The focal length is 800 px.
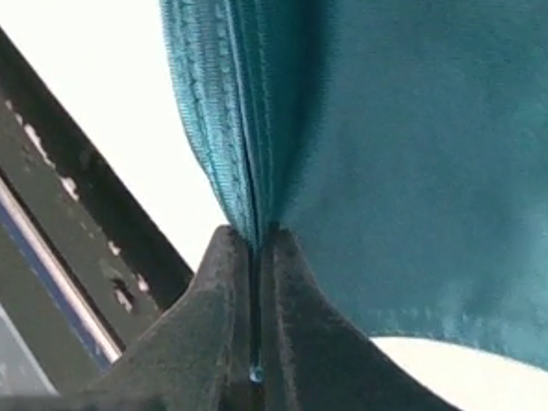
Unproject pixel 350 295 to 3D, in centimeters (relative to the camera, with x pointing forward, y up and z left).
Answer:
(19.5, -2.1, -1.8)

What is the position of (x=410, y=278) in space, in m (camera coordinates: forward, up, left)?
(0.183, -0.016, -0.031)

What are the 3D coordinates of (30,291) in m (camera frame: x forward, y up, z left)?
(0.354, -0.038, 0.108)

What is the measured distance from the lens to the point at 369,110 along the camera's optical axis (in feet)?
0.56

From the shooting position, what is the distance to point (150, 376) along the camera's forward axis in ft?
0.27

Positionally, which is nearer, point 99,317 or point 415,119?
point 415,119

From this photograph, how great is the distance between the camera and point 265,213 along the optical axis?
14.1 cm

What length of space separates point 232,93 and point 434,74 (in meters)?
0.04

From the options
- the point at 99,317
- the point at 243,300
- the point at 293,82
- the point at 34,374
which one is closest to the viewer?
the point at 243,300

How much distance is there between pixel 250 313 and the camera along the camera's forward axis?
0.341ft

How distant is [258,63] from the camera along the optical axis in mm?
147

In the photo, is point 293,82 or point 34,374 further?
point 34,374

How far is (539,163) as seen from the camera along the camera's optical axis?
14.8 cm

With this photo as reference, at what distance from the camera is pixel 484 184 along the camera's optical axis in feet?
0.52

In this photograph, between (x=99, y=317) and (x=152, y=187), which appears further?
(x=99, y=317)

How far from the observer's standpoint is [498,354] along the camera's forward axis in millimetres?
174

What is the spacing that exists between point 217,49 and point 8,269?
25.7 centimetres

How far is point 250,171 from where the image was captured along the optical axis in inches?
5.57

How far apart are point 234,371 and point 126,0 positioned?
0.17 metres

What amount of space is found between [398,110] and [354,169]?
19 mm

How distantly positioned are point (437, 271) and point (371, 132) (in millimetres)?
34

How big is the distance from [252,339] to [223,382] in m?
0.02

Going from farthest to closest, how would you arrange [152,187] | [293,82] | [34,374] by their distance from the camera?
[34,374], [152,187], [293,82]
